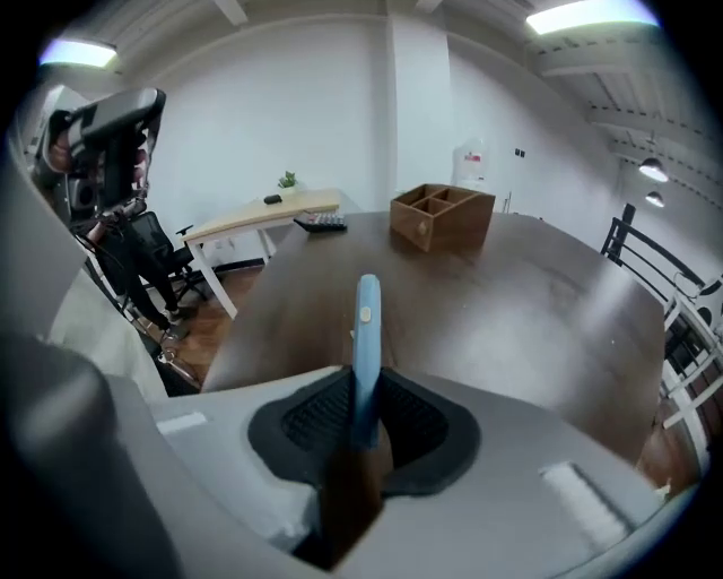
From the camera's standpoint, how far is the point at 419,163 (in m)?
1.299

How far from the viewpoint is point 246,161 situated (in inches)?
48.76

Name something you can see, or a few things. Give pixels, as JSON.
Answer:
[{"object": "dark tabletop", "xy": [530, 293]}]

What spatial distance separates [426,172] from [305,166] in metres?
1.141

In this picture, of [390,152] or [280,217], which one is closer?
[280,217]

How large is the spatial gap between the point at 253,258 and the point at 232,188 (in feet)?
2.985

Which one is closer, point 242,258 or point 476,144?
point 476,144

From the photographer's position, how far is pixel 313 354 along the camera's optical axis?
0.144 m

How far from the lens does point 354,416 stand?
91mm

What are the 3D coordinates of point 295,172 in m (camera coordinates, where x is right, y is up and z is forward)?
(-0.653, 1.092, 1.412)

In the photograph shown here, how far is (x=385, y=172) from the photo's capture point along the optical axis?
1518 millimetres

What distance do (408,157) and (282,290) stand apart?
5.269 ft

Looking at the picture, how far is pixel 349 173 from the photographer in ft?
4.905

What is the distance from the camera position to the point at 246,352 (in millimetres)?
145

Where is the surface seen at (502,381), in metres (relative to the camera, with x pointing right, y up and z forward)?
(0.113, -0.079, 0.105)

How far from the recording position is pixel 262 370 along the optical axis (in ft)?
0.425

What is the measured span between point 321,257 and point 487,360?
28.4cm

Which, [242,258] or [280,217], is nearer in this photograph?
[280,217]
